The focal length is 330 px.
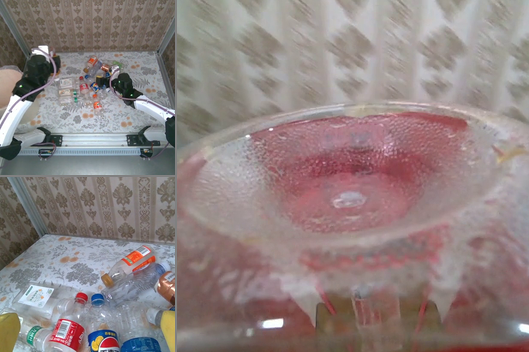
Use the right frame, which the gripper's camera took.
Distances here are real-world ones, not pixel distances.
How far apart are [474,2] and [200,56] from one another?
0.42 meters

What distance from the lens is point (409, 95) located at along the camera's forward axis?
0.56 metres

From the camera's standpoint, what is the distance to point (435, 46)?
1.648 ft

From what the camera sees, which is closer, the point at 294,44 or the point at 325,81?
the point at 294,44

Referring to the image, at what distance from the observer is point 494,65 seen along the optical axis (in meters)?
0.52

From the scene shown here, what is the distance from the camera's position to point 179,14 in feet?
1.59

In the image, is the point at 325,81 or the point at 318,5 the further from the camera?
the point at 325,81

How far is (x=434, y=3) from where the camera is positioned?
46.1 cm

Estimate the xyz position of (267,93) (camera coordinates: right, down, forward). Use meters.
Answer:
(-0.146, -0.141, 0.571)

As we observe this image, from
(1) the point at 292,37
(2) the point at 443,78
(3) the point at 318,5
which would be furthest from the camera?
(2) the point at 443,78

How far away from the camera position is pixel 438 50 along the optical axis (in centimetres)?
50.7

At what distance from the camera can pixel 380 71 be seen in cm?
53.5

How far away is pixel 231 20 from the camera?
1.606ft

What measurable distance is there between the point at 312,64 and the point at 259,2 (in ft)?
0.38

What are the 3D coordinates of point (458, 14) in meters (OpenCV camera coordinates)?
(0.153, -0.232, 0.468)

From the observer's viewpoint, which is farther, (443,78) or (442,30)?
(443,78)

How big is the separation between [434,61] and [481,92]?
103 mm

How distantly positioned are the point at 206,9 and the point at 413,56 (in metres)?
0.31

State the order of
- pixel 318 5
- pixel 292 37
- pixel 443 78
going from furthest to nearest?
pixel 443 78, pixel 292 37, pixel 318 5

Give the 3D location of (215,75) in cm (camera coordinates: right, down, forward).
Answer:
(-22.8, -16.6, 55.2)

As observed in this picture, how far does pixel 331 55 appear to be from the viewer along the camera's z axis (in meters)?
0.52

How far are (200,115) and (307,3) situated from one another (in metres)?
0.29

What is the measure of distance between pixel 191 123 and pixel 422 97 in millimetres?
424
